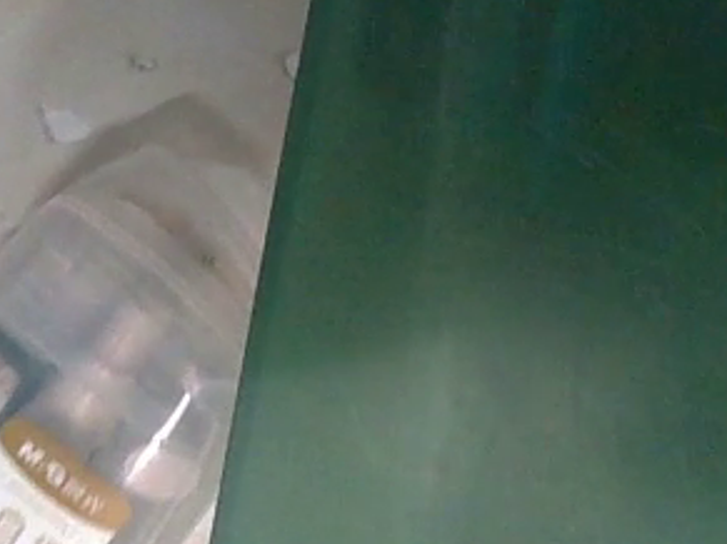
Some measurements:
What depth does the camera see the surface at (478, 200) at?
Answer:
Approximately 12.1 cm
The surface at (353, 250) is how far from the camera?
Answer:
Approximately 12.7 cm
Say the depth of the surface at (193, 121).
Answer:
Approximately 13.6 cm
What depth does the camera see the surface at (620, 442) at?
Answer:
Approximately 12.5 cm
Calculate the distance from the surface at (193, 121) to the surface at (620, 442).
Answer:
Approximately 7.1 cm
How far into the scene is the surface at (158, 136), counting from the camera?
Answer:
Approximately 13.9 cm
